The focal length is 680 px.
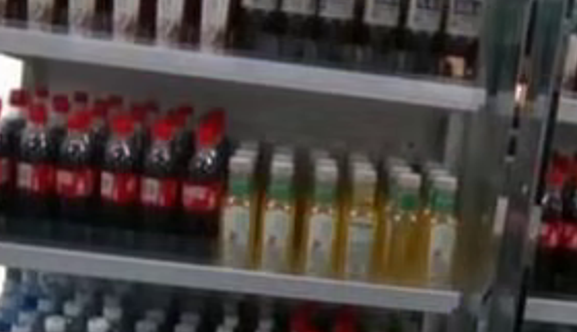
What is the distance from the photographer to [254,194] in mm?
1189

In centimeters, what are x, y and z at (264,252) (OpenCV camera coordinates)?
(-3.9, 15.1, 118.0)

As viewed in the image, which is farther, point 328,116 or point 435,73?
point 328,116

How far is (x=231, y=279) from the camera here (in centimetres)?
115.8

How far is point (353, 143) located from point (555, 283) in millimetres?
523

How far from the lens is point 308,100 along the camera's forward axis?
4.864 feet

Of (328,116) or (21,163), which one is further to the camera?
(328,116)

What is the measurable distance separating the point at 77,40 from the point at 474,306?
0.79m

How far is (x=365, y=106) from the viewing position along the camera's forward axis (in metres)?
1.49

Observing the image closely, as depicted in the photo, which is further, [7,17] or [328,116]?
[328,116]

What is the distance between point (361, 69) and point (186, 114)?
1.295 feet

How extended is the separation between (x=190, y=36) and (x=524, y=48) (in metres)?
0.55

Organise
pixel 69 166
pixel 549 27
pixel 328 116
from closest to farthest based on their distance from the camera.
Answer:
pixel 549 27, pixel 69 166, pixel 328 116

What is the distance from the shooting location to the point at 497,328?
3.603ft

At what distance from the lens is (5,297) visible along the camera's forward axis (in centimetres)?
132.1

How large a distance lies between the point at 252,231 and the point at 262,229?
0.059ft

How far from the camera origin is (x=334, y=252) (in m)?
1.19

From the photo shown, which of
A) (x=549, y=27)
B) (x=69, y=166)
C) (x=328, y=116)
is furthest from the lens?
(x=328, y=116)

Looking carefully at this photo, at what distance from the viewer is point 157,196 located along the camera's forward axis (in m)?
1.17

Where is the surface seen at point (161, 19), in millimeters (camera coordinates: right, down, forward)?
(-211, -244, 1174)

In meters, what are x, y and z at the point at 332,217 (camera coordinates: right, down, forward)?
(0.079, 0.090, 1.176)

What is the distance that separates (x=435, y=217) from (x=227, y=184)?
0.37 meters

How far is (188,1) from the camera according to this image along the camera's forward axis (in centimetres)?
117.7
